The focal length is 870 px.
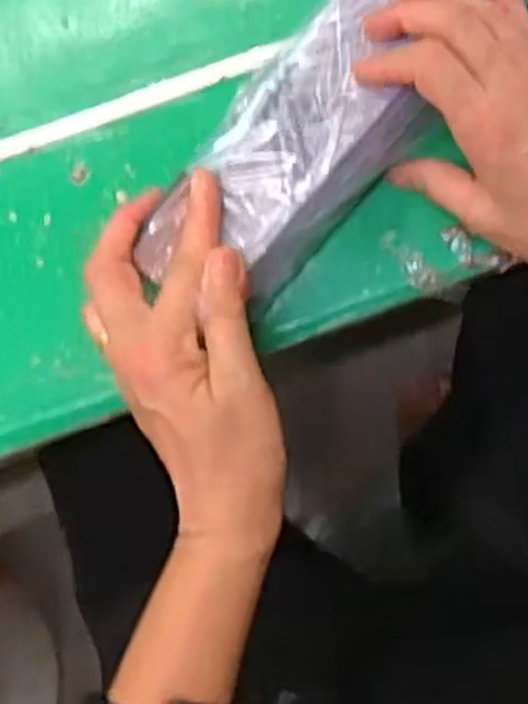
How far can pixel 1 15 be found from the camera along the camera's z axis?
0.493m

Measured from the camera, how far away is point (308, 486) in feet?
3.496

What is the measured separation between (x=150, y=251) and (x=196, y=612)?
0.161 m

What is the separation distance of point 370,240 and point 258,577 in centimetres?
17.1

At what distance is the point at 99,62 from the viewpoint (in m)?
0.485

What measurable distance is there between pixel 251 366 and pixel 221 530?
6.9cm

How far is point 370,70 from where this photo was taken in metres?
0.394

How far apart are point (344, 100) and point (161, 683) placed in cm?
26.2

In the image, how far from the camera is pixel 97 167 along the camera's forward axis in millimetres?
480

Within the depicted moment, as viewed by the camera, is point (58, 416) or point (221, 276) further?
point (58, 416)

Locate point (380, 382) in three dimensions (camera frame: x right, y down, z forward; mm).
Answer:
(143, 34, 1066)

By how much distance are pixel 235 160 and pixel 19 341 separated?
0.506 feet

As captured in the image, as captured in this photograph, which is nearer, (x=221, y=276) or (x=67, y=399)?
(x=221, y=276)

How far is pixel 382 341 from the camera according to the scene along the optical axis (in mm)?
1077

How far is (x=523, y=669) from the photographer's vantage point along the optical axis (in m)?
0.452

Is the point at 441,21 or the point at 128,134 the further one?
the point at 128,134

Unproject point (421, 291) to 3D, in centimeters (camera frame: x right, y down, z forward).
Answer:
(8.2, -3.2, 44.9)

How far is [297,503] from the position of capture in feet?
3.501

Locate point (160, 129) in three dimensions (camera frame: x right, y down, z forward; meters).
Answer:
(-0.057, -0.123, 0.477)

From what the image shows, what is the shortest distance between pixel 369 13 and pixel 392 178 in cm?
8.6

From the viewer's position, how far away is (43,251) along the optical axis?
483 mm
